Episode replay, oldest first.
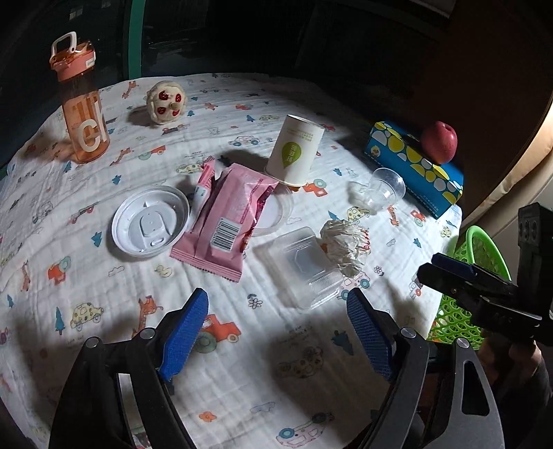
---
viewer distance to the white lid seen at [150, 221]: 215 mm
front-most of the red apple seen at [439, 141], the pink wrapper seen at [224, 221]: the pink wrapper
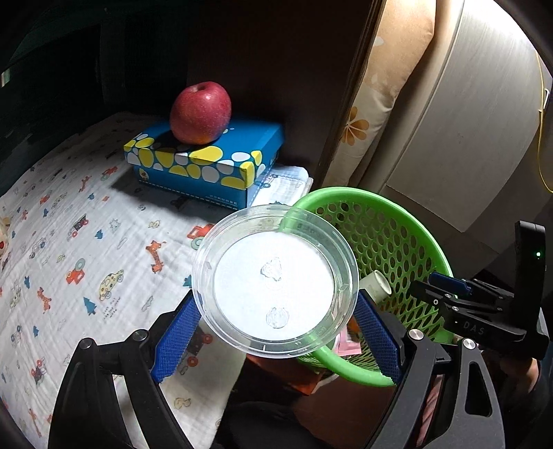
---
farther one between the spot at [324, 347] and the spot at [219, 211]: the spot at [219, 211]
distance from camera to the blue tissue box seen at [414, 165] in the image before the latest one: 329 mm
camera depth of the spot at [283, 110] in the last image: 316 mm
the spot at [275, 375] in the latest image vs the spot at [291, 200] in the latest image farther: the spot at [275, 375] in the latest image
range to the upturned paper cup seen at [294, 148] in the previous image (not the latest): 246 mm
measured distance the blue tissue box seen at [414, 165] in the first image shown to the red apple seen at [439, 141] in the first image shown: 73 mm
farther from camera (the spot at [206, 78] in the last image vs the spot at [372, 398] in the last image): the spot at [372, 398] in the last image
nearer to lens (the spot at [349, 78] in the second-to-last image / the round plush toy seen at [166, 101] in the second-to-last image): the round plush toy seen at [166, 101] in the second-to-last image
